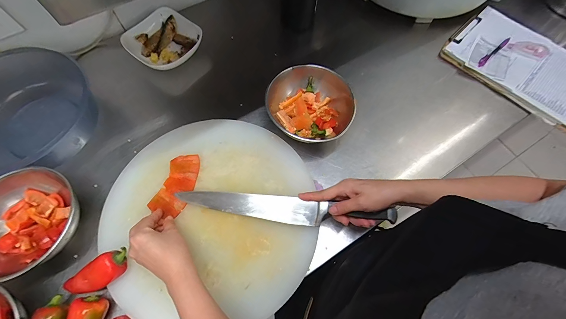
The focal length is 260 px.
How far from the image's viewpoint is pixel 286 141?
0.517m

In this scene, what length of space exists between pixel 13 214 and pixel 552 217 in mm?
711

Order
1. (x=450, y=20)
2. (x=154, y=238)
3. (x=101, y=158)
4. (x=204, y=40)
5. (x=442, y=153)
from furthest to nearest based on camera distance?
(x=204, y=40) → (x=450, y=20) → (x=442, y=153) → (x=101, y=158) → (x=154, y=238)

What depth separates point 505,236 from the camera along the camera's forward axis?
205 millimetres

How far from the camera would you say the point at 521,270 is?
18.3 centimetres

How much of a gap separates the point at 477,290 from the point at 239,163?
38.6cm

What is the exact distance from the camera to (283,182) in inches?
18.88

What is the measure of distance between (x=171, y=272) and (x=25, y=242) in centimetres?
28.5

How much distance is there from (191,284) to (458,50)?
744 millimetres

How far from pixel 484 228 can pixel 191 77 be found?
24.20 inches

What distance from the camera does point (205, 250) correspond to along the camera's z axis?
426mm

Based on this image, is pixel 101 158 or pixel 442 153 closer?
pixel 101 158

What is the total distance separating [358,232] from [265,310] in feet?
0.664

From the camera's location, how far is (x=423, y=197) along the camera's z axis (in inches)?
14.83

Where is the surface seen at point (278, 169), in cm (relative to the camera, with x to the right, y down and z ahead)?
(-0.9, 1.9, 48.9)

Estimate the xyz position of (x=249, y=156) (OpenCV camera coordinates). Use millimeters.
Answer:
(-64, -6, 495)

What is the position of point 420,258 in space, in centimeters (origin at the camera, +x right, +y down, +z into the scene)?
(11.7, 8.4, 22.1)

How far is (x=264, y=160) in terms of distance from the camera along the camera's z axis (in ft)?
1.617

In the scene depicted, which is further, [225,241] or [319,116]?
[319,116]

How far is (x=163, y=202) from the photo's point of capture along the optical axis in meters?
0.452

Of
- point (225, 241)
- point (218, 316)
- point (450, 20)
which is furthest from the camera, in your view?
point (450, 20)

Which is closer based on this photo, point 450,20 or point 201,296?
point 201,296

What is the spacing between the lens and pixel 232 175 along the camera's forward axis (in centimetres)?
47.9
